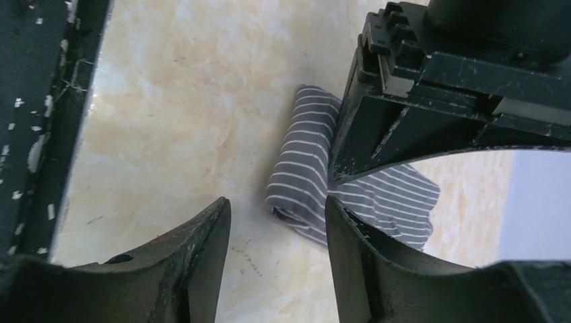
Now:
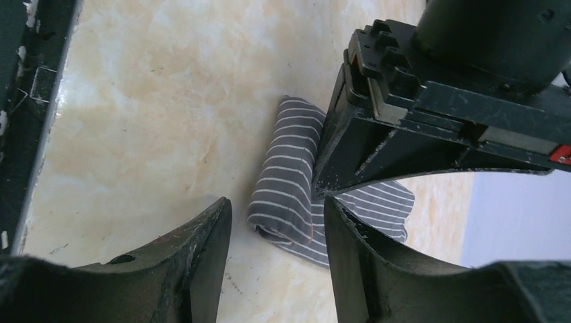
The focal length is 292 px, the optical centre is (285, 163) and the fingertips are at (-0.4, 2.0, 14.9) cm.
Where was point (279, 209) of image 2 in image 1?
[294, 191]
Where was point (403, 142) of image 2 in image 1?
[418, 122]
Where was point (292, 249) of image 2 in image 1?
[311, 235]
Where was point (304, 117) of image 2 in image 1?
[319, 104]
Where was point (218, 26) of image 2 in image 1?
[236, 19]
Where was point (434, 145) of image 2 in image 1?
[451, 126]
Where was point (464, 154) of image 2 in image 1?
[482, 132]
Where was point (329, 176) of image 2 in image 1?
[346, 160]
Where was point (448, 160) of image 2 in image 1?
[465, 140]
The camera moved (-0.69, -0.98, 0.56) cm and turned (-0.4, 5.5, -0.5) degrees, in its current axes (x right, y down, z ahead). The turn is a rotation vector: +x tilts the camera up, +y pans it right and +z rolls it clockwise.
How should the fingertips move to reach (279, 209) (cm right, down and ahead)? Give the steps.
In image 1: (294, 191)
Lens distortion: small
With the camera's turn undone = (294, 191) rotated by (0.4, -5.5, 0.5) degrees = (266, 189)
Shift in y = 189 - 209 = -20 px
Pixels from centre = 189 - 163 = 26 px
Depth = (focal length · move down - pixels from centre · move ahead) / shift = (292 · (-0.98) - 26 · 0.56) / (-20) = (-286.16 - 14.56) / (-20) = -300.72 / (-20) = 15.0 cm
Right of the camera = (x - centre x) · depth / focal length = (279 - 285) · 15.0 / 292 = -0.3 cm
Down from the camera = (y - centre y) · depth / focal length = (209 - 163) · 15.0 / 292 = 2.4 cm
Offset = (right, down, depth) - fingertips = (-0.3, 2.4, 15.0) - (-0.4, 2.0, 14.9) = (0.1, 0.4, 0.1) cm
Would the fingertips close on that exact spot? yes
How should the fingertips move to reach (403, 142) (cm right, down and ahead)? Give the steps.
In image 1: (418, 122)
Lens distortion: small
With the camera's turn undone = (418, 122) rotated by (0.4, -5.5, 0.5) degrees = (386, 123)
Shift in y = 123 - 142 = -19 px
Pixels from centre = 123 - 163 = -40 px
Depth = (focal length · move down - pixels from centre · move ahead) / shift = (292 · (-0.98) - (-40) · 0.56) / (-19) = (-286.16 - (-22.4)) / (-19) = -263.76 / (-19) = 13.9 cm
Right of the camera = (x - centre x) · depth / focal length = (403 - 285) · 13.9 / 292 = 5.6 cm
Down from the camera = (y - centre y) · depth / focal length = (142 - 163) · 13.9 / 292 = -1.0 cm
Offset = (right, down, depth) - fingertips = (5.6, -1.0, 13.9) - (-0.4, 2.0, 14.9) = (6.0, -3.0, -1.0) cm
Would the fingertips close on that exact spot? no
